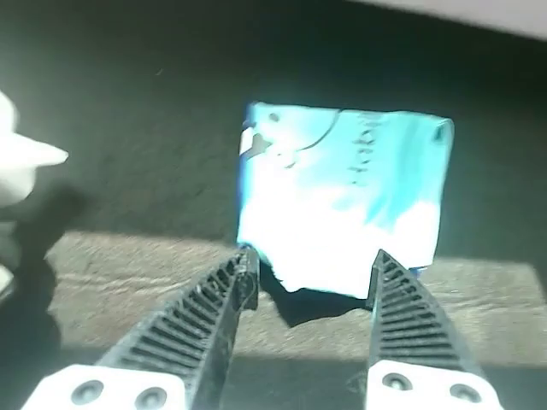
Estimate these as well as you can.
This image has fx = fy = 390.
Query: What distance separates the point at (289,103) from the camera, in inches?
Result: ~15.0 inches
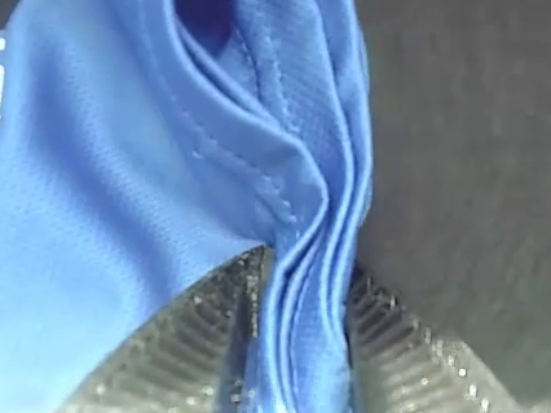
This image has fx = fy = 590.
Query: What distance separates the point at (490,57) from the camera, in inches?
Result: ~7.4 inches
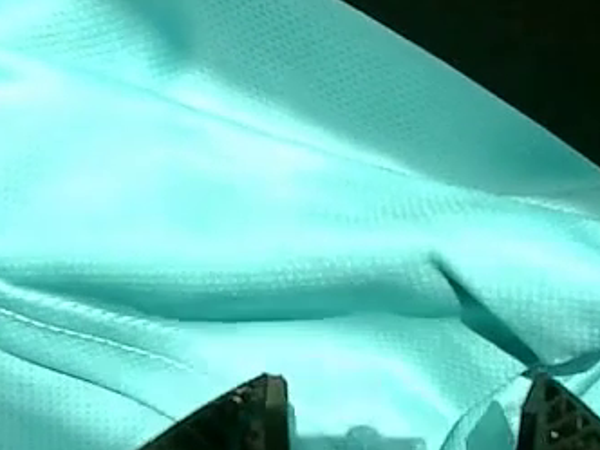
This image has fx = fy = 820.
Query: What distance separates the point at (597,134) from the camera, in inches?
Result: ~7.1 inches
